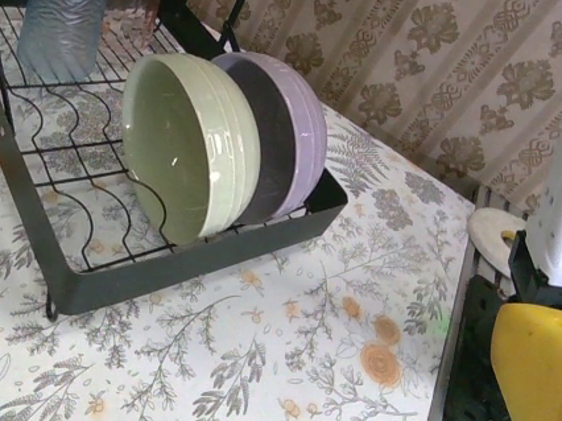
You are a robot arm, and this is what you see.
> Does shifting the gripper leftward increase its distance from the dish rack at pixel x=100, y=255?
No
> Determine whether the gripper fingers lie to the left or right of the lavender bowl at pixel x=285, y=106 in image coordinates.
Left
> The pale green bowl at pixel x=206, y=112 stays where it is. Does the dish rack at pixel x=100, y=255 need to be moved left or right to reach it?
Right
